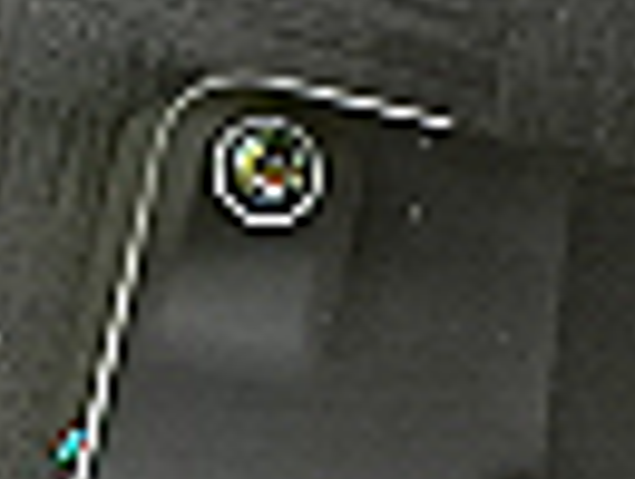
Looking at the point at (x=14, y=63) and the point at (x=483, y=278), what sits nearer the lens is the point at (x=483, y=278).
The range from the camera to the point at (x=278, y=386) is 17 inches.
The depth of the point at (x=92, y=190) is 28 inches.
The z-distance from the camera to the point at (x=483, y=288) is 18 inches.
The distance from the camera to the point at (x=542, y=317) is 19 inches.
Seen from the camera, the point at (x=483, y=307) lies at a depth of 18 inches.
distance from the point at (x=483, y=288) to the point at (x=14, y=63) is roughly 16 inches
